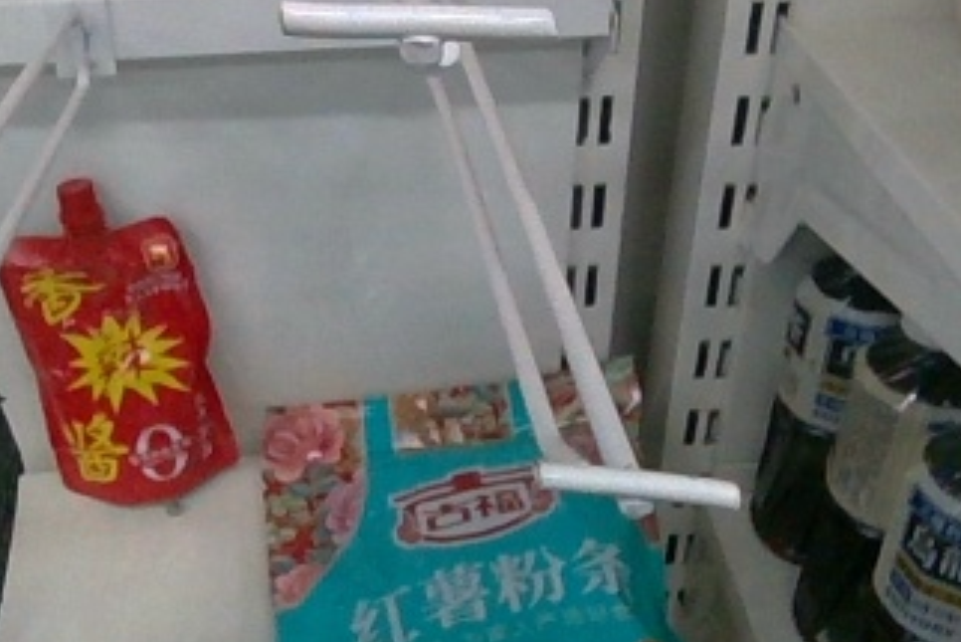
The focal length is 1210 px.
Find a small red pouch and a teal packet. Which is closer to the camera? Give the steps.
Small red pouch: at (120, 347), depth ≈ 59.1 cm
Teal packet: at (487, 634), depth ≈ 48.9 cm
Comparison: 48.9 < 59.1
Closer: teal packet
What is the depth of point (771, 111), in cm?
57.2
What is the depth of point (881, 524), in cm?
53.0
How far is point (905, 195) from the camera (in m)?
0.43
